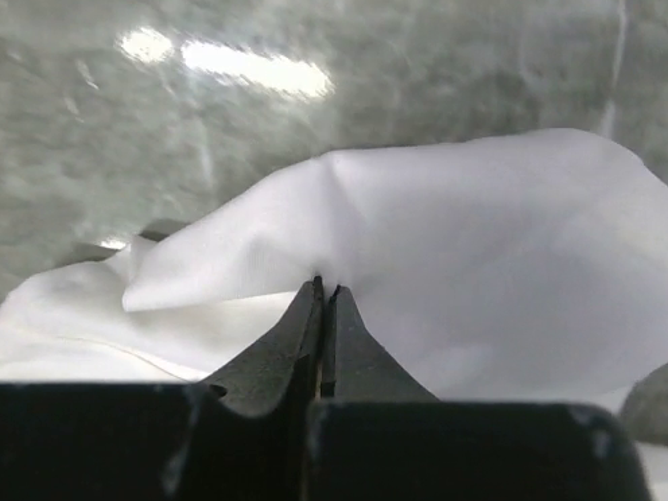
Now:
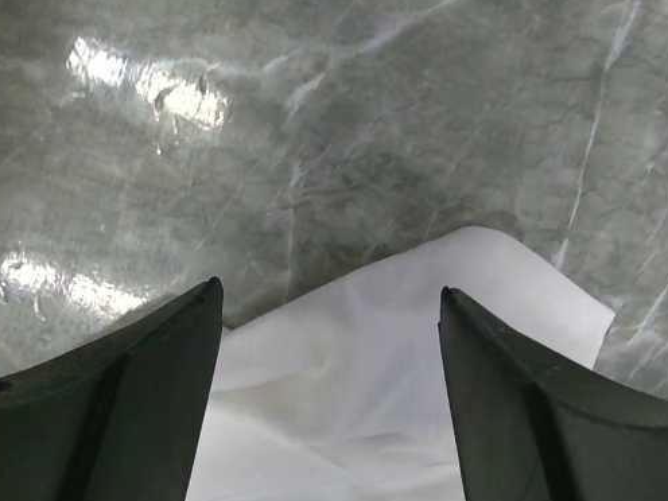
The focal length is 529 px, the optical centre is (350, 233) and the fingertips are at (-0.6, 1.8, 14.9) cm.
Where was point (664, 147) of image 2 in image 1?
out of view
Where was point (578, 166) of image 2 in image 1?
out of view
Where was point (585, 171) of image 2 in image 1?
out of view
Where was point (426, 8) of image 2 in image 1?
out of view
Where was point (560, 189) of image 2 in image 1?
[590, 26]
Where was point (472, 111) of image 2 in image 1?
out of view
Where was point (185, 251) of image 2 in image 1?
[82, 190]
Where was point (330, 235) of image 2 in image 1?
[256, 145]
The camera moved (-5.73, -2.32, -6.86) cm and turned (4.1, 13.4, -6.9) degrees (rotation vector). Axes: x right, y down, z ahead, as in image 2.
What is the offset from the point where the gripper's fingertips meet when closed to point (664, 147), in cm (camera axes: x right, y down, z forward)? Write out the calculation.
Same point in image 1: out of view, so can't triangulate
Depth by eye ~ 24.7 cm
Right of the camera ~ 14.8 cm
Down from the camera ~ -4.1 cm
Offset = (right, down, depth) - fingertips = (14.8, -4.1, 24.7) - (-0.6, 1.8, 14.9) = (15.4, -5.9, 9.8) cm
Between the fingers? no
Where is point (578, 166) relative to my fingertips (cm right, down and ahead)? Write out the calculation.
Same point in image 1: out of view, so can't triangulate
Depth by eye ~ 24.2 cm
Right of the camera = (x - centre x) * depth / focal length = (578 - 350) * 24.2 / 529 = 10.4 cm
Down from the camera = (y - centre y) * depth / focal length = (166 - 233) * 24.2 / 529 = -3.1 cm
Offset = (right, down, depth) - fingertips = (10.4, -3.1, 24.2) - (-0.6, 1.8, 14.9) = (11.0, -4.9, 9.3) cm
Between the fingers? no
